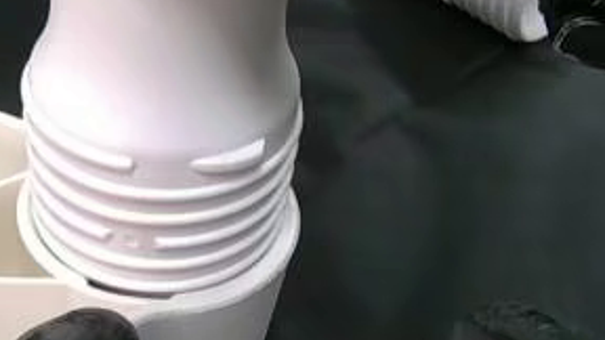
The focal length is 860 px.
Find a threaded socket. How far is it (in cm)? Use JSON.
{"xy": [164, 234], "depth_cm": 13.6}
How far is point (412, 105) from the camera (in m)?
0.272
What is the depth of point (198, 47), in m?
0.119
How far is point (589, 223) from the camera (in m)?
0.242
